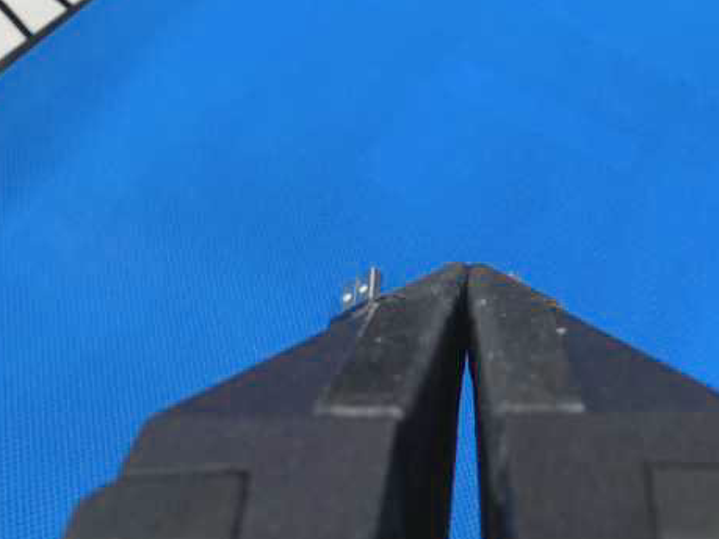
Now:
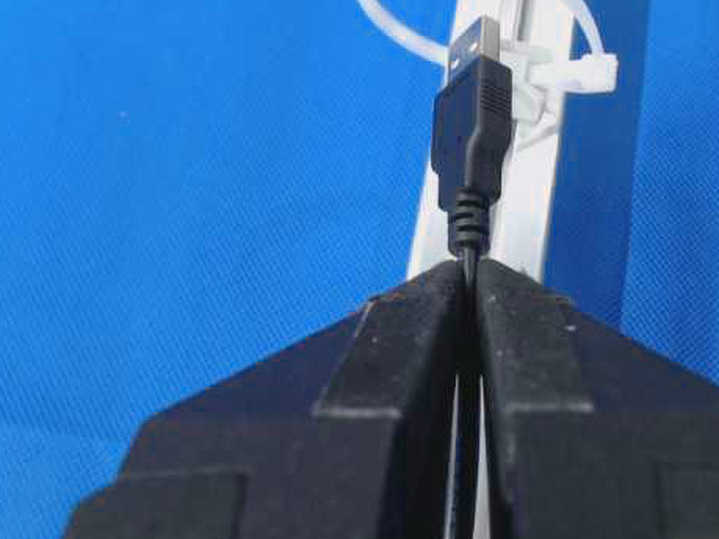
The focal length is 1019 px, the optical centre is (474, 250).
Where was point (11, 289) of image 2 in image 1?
out of view
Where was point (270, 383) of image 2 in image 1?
on the gripper
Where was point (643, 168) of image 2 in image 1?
out of view
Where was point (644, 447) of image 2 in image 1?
on the gripper
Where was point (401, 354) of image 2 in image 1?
on the gripper
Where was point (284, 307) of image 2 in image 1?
out of view
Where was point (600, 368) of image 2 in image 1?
on the gripper
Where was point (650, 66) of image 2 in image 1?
out of view
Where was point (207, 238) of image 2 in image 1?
out of view
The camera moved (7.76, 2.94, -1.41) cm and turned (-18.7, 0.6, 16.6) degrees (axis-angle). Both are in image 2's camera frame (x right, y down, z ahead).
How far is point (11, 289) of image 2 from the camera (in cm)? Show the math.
In image 1: out of view, so can't triangulate
Depth ≈ 23.8 cm
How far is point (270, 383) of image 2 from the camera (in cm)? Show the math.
In image 1: it moves with the camera, so can't triangulate
Depth ≈ 9.2 cm
